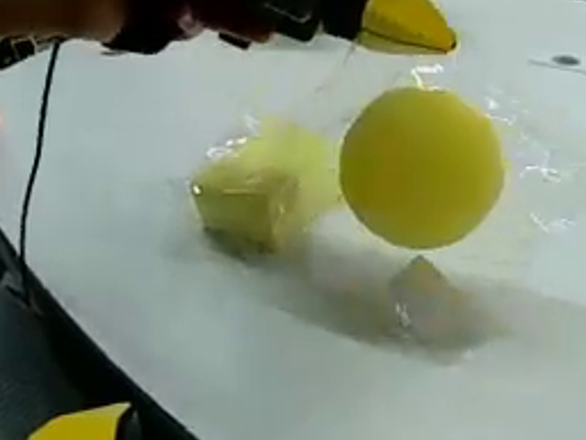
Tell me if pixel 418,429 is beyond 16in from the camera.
No
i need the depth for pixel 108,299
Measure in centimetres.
It's about 30.6cm away.
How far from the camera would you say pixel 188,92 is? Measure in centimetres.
It's 64.9cm away.
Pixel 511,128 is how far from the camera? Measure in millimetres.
I'd estimate 396mm.
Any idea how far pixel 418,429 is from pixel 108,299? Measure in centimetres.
Close to 21.6cm.
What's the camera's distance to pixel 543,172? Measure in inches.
The depth is 13.0in.
